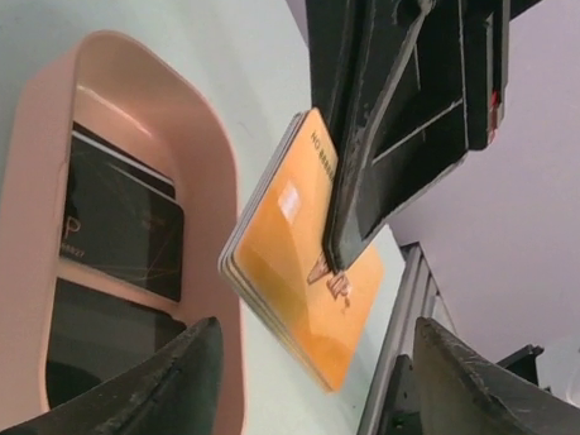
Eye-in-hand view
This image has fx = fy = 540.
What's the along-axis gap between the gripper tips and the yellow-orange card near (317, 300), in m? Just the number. 0.018
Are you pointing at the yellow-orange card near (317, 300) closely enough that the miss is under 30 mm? Yes
